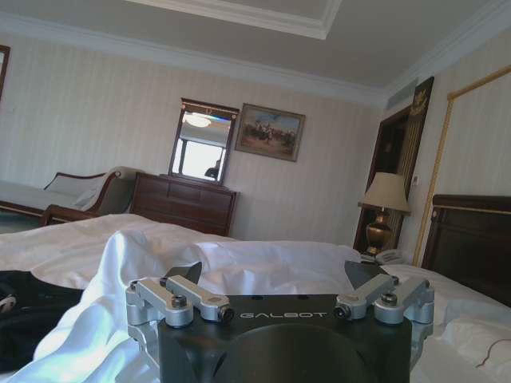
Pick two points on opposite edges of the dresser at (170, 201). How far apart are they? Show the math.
True size ≈ 109.0 cm
Endpoints: (134, 194), (232, 213)
Apparent size = √((232 - 134)² + (213 - 194)²) = 100 px
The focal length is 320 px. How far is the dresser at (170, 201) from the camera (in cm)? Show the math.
Depth = focal length × true size / apparent size = 320 × 109.0 / 100 = 348.8 cm
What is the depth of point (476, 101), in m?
2.013
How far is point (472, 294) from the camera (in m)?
1.435
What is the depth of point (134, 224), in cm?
177.1
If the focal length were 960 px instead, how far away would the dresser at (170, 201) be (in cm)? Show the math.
Depth = focal length × true size / apparent size = 960 × 109.0 / 100 = 1046.4 cm
